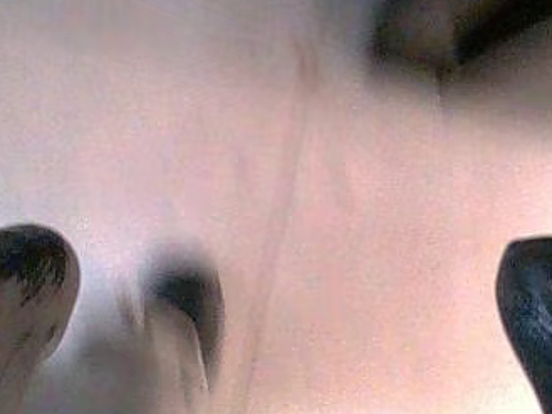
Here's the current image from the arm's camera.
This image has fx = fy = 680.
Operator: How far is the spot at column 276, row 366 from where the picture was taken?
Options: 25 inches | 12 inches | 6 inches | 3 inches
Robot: 25 inches
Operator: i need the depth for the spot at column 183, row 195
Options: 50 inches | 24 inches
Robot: 24 inches
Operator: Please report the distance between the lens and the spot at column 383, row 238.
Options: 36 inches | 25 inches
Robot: 25 inches
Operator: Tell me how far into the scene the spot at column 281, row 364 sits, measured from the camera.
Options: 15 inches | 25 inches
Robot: 25 inches
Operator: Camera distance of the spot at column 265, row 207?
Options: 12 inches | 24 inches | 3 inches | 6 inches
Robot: 24 inches
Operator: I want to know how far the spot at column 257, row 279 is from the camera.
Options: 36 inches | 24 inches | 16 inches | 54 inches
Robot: 24 inches
